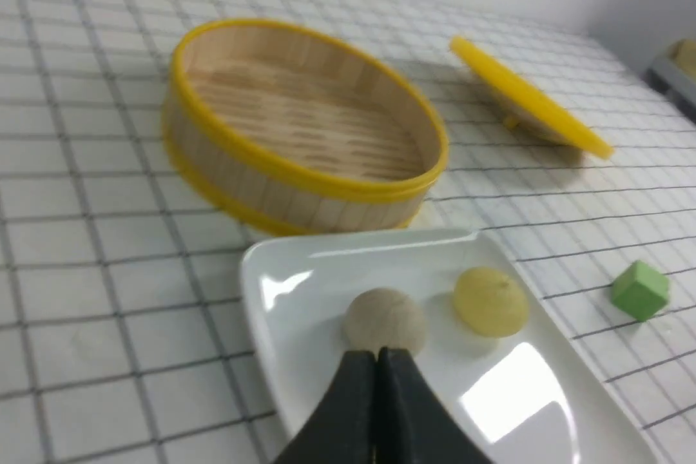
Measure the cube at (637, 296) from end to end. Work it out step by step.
True size ≈ 4.6 cm
Edge pixels: (627, 312), (655, 269)
Apparent size = √((655 - 627)² + (312 - 269)²) = 51 px
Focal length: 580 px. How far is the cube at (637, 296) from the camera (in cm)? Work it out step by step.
Distance = focal length × true size / apparent size = 580 × 4.6 / 51 = 52.3 cm
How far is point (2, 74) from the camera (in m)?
0.436
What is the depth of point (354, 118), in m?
0.518
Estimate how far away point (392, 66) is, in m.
0.691
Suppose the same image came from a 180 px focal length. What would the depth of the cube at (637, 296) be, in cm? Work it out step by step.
Distance = focal length × true size / apparent size = 180 × 4.6 / 51 = 16.2 cm
